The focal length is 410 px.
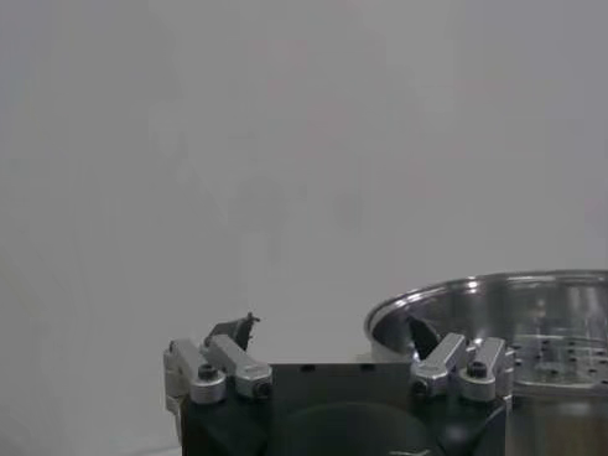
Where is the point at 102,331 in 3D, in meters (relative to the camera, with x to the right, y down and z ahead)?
(-0.301, 0.154, 0.607)

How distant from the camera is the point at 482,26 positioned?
629mm

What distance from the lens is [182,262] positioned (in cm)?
61.6

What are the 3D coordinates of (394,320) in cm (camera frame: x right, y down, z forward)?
(9.1, 9.3, 41.0)

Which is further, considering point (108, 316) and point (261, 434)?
point (108, 316)

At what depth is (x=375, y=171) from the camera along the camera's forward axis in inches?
25.45

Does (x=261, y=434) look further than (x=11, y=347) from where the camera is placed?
No

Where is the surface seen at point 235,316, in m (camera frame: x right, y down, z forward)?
(-0.105, 0.137, 0.632)

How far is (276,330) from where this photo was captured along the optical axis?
0.643 m

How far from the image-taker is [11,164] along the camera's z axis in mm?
575

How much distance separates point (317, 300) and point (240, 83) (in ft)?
1.155

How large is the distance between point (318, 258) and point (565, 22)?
54.4 centimetres

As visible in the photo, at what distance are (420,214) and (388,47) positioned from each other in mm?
266

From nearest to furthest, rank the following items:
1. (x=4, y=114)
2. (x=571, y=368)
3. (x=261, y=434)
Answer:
(x=261, y=434)
(x=571, y=368)
(x=4, y=114)

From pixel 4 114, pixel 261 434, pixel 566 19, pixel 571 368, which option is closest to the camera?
pixel 261 434

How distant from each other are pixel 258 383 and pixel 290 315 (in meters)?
0.498

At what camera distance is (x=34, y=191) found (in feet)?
1.909

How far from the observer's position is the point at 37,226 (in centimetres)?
58.5

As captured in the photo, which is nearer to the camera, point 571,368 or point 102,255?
point 571,368

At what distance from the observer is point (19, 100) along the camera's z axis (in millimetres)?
571

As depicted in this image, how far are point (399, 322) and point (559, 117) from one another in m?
0.504

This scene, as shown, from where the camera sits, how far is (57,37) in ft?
1.871

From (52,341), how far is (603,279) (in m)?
0.709
